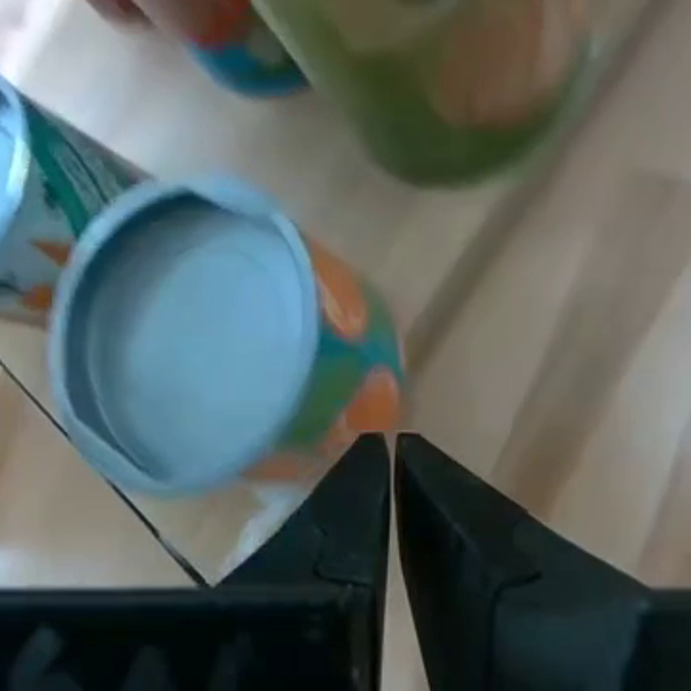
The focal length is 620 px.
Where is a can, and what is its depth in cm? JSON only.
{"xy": [227, 367], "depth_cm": 14.1}
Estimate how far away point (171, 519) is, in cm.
25.0
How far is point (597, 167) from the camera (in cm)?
20.7
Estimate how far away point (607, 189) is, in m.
0.205
